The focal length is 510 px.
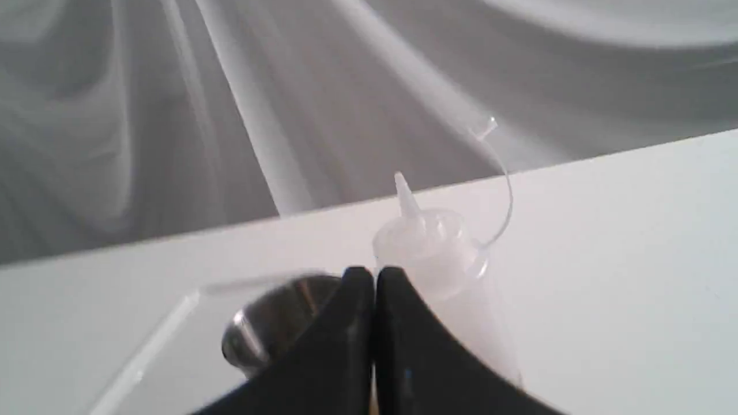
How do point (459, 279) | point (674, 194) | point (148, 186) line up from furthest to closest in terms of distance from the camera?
point (148, 186)
point (674, 194)
point (459, 279)

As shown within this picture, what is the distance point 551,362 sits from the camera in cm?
39.3

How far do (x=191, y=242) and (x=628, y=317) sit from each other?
23.62 inches

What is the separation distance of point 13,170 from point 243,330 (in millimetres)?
837

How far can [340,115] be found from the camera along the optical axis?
0.838 m

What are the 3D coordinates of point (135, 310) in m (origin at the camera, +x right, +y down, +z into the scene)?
(-0.287, 0.141, 0.636)

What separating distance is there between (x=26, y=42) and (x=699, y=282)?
96.7 cm

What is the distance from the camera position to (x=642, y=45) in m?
0.751

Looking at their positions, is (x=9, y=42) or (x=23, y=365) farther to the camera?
(x=9, y=42)

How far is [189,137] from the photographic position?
0.882 m

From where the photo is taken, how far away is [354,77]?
2.649ft

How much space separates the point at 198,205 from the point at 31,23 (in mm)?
385

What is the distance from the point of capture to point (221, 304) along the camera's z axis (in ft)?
1.964

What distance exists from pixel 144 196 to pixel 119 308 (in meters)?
0.338

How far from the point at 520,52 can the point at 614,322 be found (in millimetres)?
477

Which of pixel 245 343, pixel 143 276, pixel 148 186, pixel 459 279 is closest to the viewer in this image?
pixel 459 279

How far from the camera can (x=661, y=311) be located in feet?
1.343

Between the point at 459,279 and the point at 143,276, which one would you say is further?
the point at 143,276

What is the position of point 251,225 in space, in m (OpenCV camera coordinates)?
(-0.181, 0.045, 0.786)

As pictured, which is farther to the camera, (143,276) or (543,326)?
(143,276)

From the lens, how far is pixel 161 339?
1.829ft

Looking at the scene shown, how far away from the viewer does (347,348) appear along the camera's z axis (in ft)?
0.264

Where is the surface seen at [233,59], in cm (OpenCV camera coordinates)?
(-21.4, -21.4, 81.3)
